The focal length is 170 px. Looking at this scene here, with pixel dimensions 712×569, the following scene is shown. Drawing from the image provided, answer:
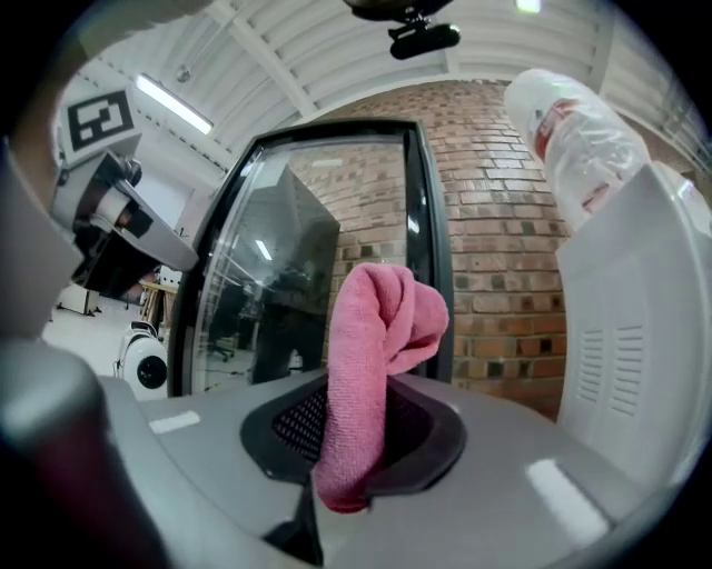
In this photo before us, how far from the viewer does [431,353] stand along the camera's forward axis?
110 mm

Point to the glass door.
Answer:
[299, 267]

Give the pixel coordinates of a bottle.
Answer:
(577,121)

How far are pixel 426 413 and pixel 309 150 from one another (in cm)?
40.8

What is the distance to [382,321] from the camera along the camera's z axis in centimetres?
9.8

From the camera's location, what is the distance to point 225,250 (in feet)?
0.766

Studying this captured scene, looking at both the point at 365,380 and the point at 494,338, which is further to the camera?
the point at 494,338

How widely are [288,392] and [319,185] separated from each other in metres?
0.290

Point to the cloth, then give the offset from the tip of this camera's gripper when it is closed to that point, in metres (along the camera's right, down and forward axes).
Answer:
(373, 366), offset (0.014, -0.011, -0.023)

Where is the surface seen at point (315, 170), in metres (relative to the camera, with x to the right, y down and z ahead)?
(-0.078, -0.207, 0.261)

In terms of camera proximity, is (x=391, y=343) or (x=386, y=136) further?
(x=386, y=136)

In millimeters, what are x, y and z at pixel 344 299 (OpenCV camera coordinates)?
(-9, 8, 98)

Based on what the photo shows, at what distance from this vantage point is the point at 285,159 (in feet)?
0.910

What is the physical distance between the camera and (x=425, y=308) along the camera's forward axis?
0.359 feet

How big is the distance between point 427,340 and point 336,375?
0.221 feet

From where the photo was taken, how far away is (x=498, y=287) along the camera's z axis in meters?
0.392

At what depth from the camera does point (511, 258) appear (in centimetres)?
39.0

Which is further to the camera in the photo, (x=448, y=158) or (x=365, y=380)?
(x=448, y=158)

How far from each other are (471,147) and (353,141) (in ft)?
2.083

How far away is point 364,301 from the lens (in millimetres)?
96
